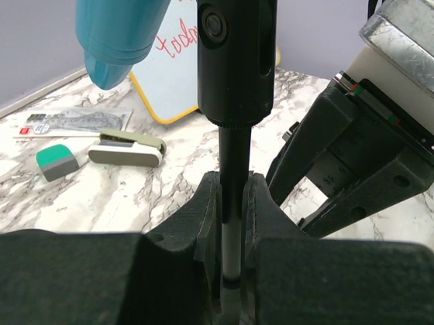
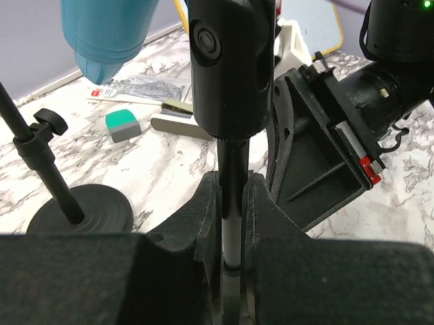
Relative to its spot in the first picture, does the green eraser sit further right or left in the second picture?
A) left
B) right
B
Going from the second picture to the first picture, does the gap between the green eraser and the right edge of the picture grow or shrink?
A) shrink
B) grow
B
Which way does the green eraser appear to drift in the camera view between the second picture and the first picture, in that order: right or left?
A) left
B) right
A
